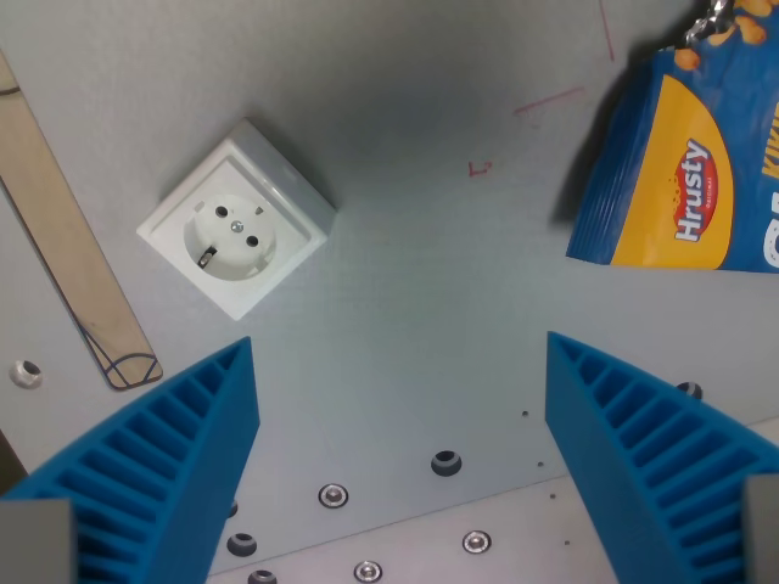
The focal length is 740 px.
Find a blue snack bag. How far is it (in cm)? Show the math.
Location: (683, 194)
Edge pixels: (673, 49), (673, 267)
Span in pixels = 267 - 49 = 218 px
Physical span ≈ 9.3 cm
Depth = focal length × physical span / span in pixels = 740 × 9.3 / 218 = 31.6 cm
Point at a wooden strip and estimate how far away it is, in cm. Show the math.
Location: (52, 219)
Edge pixels: (32, 240), (81, 214)
Span in pixels = √((81 - 32)² + (240 - 214)²) = 55 px
Physical span ≈ 2.9 cm
Depth = focal length × physical span / span in pixels = 740 × 2.9 / 55 = 39.0 cm
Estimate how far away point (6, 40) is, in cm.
32.3
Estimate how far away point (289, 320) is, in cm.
38.3
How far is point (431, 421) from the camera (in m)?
0.412
